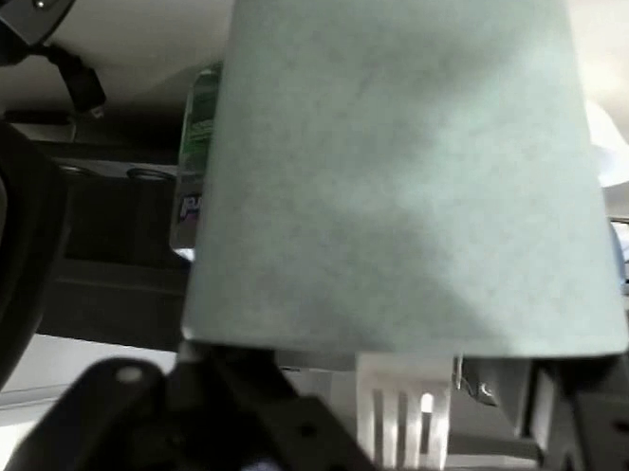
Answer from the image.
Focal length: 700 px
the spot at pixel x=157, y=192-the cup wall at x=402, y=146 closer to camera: cup wall at x=402, y=146
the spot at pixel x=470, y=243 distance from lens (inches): 4.6
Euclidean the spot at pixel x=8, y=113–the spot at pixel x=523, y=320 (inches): 18.2
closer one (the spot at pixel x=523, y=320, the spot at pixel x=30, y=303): spot at pixel x=523, y=320
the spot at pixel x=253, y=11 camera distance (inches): 5.3
